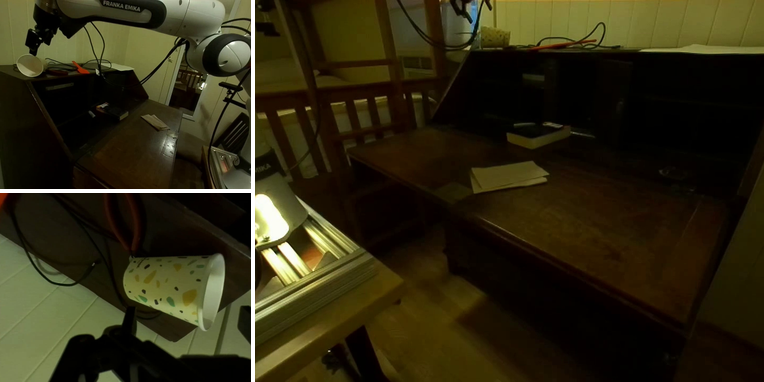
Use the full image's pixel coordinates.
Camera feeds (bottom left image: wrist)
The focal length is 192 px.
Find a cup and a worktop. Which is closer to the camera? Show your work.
Cup: at (167, 287), depth ≈ 21.6 cm
Worktop: at (172, 329), depth ≈ 39.2 cm
Depths: 21.6 < 39.2
Closer: cup
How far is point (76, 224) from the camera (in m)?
0.311
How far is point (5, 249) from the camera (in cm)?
42.8
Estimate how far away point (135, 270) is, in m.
0.248
